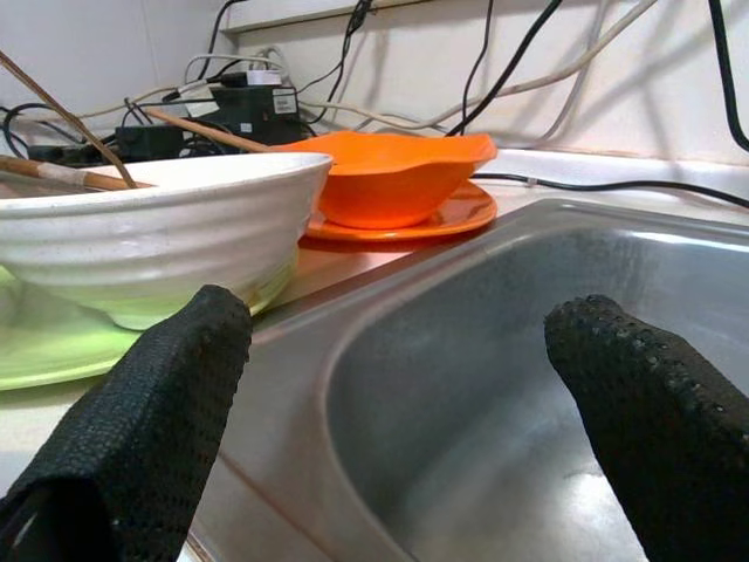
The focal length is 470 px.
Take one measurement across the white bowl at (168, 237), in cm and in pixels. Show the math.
Actual size ~ 11.4 cm
Opposite edges: (20, 278), (312, 199)
Size in the image = sqrt((312 - 20)**2 + (278 - 199)**2) = 302 px
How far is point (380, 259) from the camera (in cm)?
31.6
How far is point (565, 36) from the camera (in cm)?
47.5
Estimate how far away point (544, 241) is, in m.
0.375
